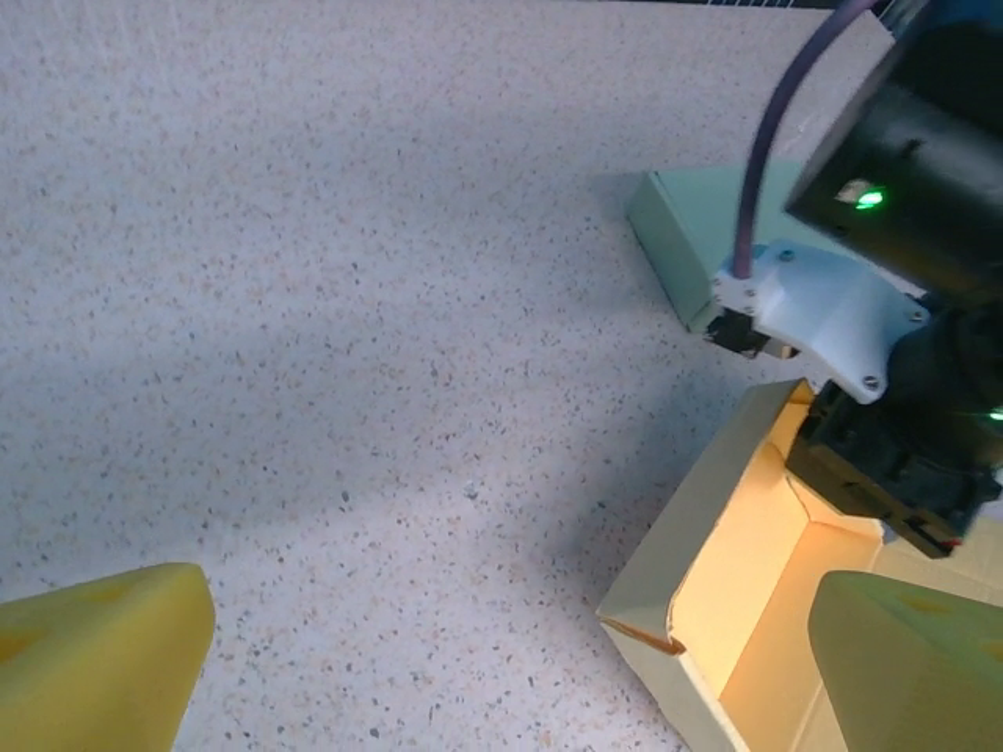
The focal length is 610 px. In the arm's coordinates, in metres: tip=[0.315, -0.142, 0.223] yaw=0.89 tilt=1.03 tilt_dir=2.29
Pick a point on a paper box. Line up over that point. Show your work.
Paper box: at (706, 610)
Where the gripper would land: (385, 684)
Offset right in the image ~ 0.154 m
Offset up in the image ~ 0.036 m
Image right, in the arm's axes = (cos(yaw), sin(yaw)) = (cos(0.89), sin(0.89)) = (0.629, 0.777)
Image up, in the arm's axes = (-sin(yaw), cos(yaw)) = (-0.777, 0.629)
Move = offset right * image right + offset up * image up = 0.154 * (0.629, 0.777) + 0.036 * (-0.777, 0.629) = (0.069, 0.142) m
Goal = tip + move = (0.315, -0.142) + (0.069, 0.142) = (0.384, 0.000) m
Length of the move = sqrt(0.069**2 + 0.142**2) = 0.158 m
Lined up to begin with (within 0.02 m)? 0.158 >= 0.02, so no
